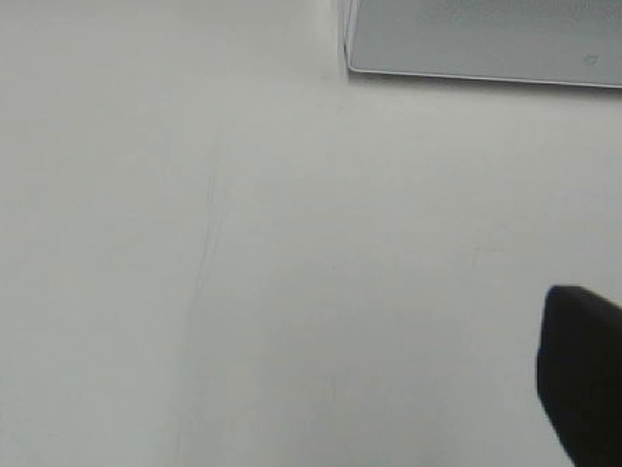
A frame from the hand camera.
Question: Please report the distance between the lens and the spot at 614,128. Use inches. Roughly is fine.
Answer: Approx. 22 inches

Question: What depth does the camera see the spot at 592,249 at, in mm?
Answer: Approx. 483 millimeters

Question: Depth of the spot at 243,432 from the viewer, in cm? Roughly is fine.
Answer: Approx. 39 centimeters

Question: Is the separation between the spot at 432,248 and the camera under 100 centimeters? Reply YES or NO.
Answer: YES

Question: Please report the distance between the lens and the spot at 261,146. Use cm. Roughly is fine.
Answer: Approx. 52 centimeters

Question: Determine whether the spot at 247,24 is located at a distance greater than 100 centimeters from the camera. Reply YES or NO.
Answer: NO

